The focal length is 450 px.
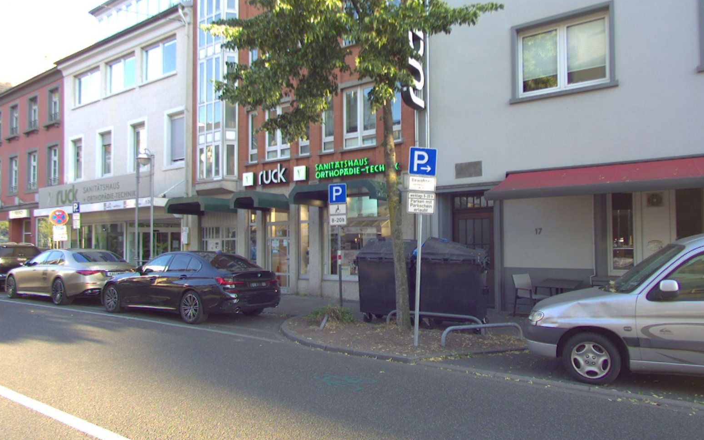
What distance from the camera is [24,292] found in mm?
13172

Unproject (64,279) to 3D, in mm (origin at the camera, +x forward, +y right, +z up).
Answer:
(11724, -7455, -1497)

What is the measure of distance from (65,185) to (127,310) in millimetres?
14013

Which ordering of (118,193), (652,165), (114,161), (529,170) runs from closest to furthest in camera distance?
1. (652,165)
2. (529,170)
3. (118,193)
4. (114,161)

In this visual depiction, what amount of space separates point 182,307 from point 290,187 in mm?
5469

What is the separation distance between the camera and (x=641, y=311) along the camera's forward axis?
468cm

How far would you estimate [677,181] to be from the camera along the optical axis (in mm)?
6779

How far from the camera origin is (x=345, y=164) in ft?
40.7

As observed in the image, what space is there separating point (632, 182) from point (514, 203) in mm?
2980

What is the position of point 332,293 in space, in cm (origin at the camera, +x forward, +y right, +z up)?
(1257, -54, -198)

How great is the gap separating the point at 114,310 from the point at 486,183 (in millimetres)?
8892

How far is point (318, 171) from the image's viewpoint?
12.8m

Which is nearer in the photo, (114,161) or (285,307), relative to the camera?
(285,307)

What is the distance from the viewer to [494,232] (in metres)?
10.5

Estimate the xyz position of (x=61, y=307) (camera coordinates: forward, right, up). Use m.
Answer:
(11.81, -7.60, -2.22)

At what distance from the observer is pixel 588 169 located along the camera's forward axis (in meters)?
8.83

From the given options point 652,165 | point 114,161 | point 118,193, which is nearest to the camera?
point 652,165

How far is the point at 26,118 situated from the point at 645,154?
91.5 ft

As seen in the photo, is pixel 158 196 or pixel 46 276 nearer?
pixel 46 276

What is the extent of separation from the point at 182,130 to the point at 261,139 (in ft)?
14.7

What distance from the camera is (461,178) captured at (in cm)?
1069

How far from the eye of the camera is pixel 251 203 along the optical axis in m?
13.5
